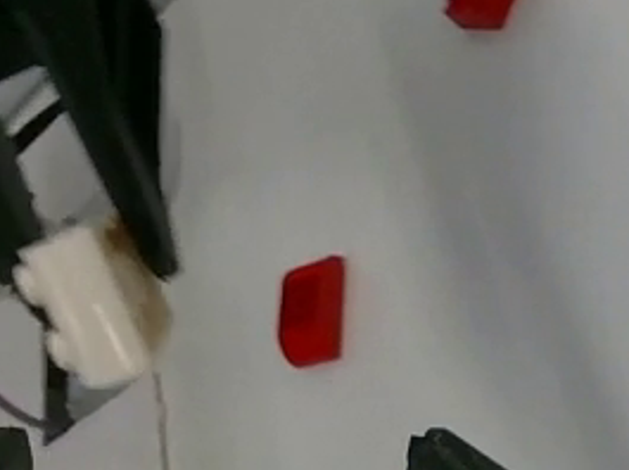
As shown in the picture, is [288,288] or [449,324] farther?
[288,288]

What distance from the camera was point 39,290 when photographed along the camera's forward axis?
0.189m

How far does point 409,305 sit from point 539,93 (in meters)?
0.128

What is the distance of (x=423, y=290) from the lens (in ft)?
1.645

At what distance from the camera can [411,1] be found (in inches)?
23.86

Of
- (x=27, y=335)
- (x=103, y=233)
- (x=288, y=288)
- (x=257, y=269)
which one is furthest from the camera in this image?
(x=27, y=335)

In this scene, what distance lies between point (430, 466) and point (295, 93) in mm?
532

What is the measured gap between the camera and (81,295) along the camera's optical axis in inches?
7.14

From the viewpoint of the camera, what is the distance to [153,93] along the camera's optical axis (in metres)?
0.244

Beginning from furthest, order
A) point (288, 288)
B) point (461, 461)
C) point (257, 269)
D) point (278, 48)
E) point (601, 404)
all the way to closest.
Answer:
point (278, 48), point (257, 269), point (288, 288), point (601, 404), point (461, 461)

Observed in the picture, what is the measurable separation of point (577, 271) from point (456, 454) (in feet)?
1.087

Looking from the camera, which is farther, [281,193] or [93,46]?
[281,193]

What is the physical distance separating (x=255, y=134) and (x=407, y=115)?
13.9 cm

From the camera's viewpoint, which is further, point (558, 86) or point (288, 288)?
point (288, 288)

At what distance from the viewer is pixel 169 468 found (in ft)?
1.908

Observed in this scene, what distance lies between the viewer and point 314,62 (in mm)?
650

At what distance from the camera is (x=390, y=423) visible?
0.478m

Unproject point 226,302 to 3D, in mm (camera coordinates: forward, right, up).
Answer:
(611, -58, -45)

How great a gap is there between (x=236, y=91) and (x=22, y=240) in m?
0.501

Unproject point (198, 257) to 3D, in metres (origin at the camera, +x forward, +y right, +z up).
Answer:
(0.653, -0.082, -0.016)

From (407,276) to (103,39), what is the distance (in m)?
0.322

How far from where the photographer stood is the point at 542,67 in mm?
509

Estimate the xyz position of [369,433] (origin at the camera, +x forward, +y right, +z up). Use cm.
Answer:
(48.6, 2.8, -10.4)
